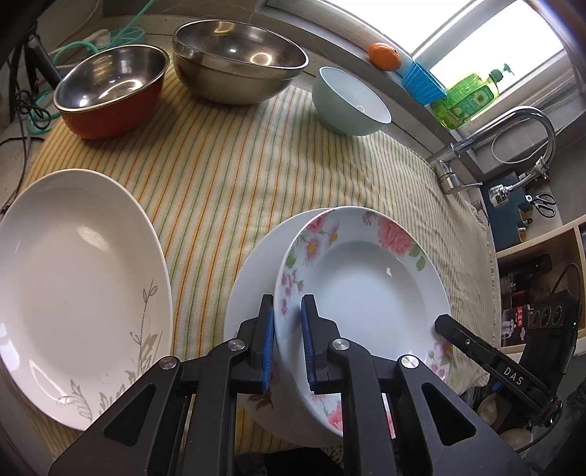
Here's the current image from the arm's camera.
[request] In the actual world, point (330, 263) is how far from point (198, 352)?
[reply] 115 mm
[request] In the actual world, point (323, 60) is how far from point (235, 250)?
[reply] 405 mm
[request] In the actual world, point (458, 288) is how far from point (457, 168)?
[reply] 438 mm
[request] Does point (198, 352) or point (330, 263) sit farther from the camera?
[reply] Point (330, 263)
[request] Say whether point (457, 168) sits closer to the lens than point (323, 60) does.
[reply] No
[request] If you measured from the camera, how much farther would point (458, 288) be than point (250, 384)?
[reply] 239 mm
[request] From where this photo was taken, how far away is point (235, 250)?
[reply] 168 mm
